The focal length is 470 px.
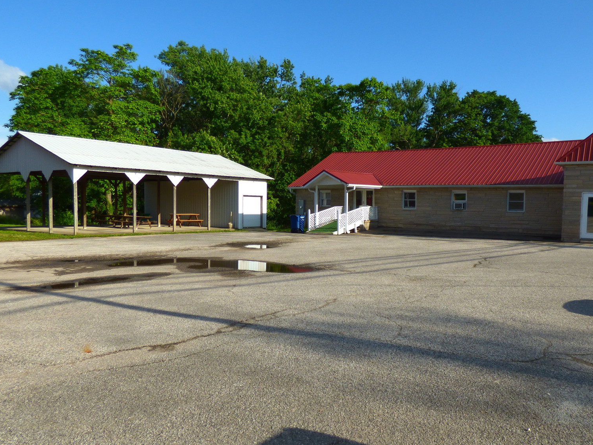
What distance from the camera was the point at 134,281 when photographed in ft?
34.6

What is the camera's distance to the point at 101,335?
6.31 meters

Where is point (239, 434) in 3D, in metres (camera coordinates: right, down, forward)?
(-0.43, 1.60, 3.54)

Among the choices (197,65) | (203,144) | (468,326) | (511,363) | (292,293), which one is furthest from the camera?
(197,65)

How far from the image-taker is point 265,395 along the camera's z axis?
13.9 feet

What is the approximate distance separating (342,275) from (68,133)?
132 ft

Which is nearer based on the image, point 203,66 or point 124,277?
point 124,277

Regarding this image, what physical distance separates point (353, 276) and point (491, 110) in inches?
2099

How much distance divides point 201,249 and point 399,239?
1037 cm

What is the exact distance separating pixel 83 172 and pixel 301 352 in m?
22.3

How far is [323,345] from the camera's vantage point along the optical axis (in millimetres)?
5667

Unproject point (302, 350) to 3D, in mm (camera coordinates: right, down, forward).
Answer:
(81, 1509, 5497)

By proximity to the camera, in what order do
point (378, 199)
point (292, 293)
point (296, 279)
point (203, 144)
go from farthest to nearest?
point (203, 144), point (378, 199), point (296, 279), point (292, 293)

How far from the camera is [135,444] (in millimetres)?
3450

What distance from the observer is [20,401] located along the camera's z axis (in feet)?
14.1

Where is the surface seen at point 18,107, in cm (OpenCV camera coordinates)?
(-2568, -1068, 4640)

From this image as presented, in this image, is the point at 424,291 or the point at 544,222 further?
the point at 544,222

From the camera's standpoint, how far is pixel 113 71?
46.7 meters

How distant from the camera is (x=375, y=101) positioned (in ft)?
149

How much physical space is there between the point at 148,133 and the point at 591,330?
45606 millimetres

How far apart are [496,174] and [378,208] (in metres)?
8.21

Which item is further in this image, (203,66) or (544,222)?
(203,66)

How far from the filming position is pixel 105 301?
8421mm
